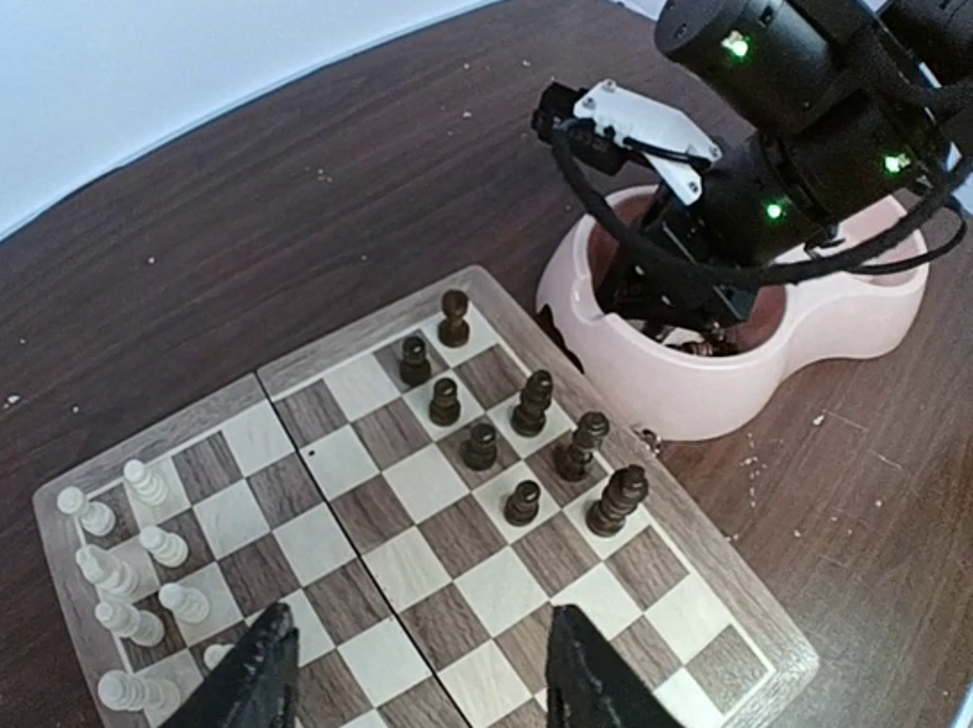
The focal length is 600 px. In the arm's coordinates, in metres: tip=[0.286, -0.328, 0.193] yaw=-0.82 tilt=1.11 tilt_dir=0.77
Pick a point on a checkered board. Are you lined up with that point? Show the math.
Checkered board: at (470, 582)
Spot straight below the gripper: (437, 693)
Offset right in the image ≈ 0.014 m
Offset up in the image ≈ 0.049 m
Image right, in the arm's axes = (cos(yaw), sin(yaw)) = (cos(-0.82), sin(-0.82)) = (0.682, -0.731)
Image up, in the arm's axes = (-sin(yaw), cos(yaw)) = (0.731, 0.682)
Move = offset right × image right + offset up × image up = 0.014 × (0.682, -0.731) + 0.049 × (0.731, 0.682) = (0.045, 0.023) m
New position = tip + move = (0.286, -0.328) + (0.045, 0.023) = (0.331, -0.305) m
Distance to move = √(0.045² + 0.023²) = 0.051 m
Lined up (within 0.02 m)? 0.051 ≥ 0.02, so no
